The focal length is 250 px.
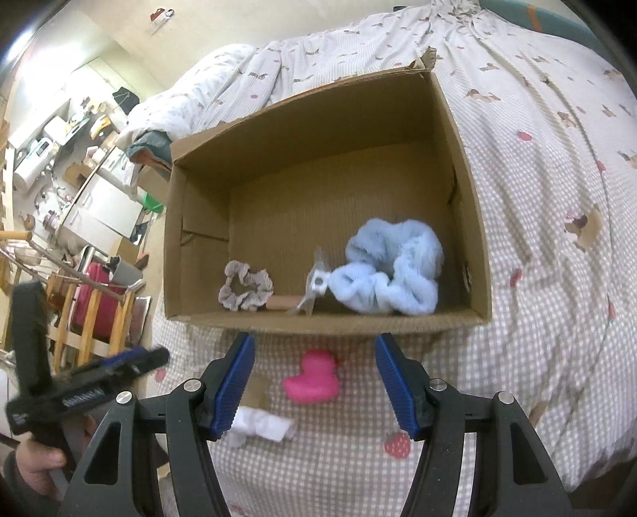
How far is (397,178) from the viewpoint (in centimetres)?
22.8

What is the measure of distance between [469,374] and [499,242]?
129mm

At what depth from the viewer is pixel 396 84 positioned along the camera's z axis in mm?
140

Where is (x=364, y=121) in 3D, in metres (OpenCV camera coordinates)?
(0.044, -0.145, 0.194)

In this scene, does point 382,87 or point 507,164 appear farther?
point 507,164

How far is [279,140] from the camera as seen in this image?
0.731 ft

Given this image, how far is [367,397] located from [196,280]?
22.1cm

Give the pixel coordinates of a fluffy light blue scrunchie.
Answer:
(392,271)

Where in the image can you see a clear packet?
(315,284)

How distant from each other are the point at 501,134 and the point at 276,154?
289mm

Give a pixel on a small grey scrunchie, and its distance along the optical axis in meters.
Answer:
[245, 288], 0.291 meters

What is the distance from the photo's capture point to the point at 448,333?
170 mm

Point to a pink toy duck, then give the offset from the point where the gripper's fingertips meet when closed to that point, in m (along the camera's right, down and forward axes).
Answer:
(313, 382), offset (-0.004, 0.049, 0.054)

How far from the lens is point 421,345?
0.178 meters

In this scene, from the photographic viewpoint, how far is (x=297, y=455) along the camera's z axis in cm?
18.3

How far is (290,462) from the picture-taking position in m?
0.179

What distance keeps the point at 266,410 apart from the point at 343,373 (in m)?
0.089

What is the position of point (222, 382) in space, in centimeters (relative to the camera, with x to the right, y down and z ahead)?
(-3.4, 3.9, 7.9)

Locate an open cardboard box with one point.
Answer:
(464, 187)

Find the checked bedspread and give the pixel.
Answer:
(538,239)

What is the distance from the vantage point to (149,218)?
203.6 centimetres

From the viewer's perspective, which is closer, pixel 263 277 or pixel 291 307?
pixel 291 307
